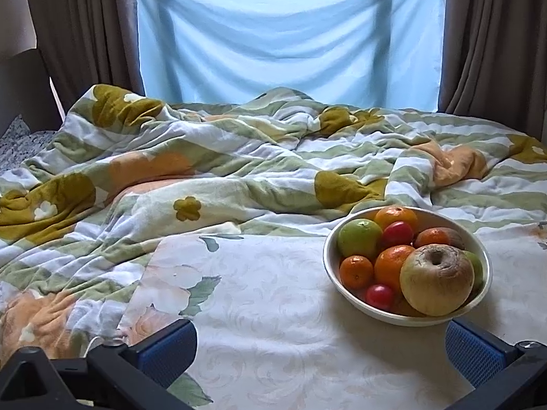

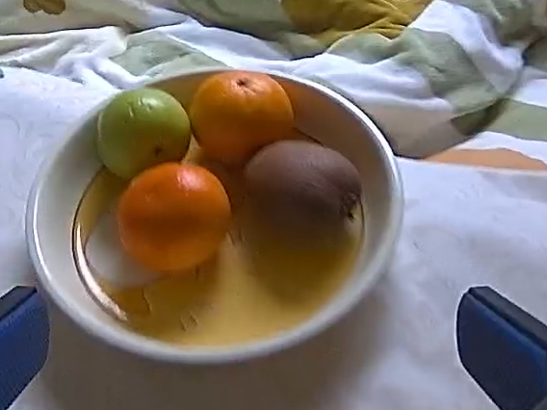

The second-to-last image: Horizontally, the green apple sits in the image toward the right.
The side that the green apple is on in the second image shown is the left.
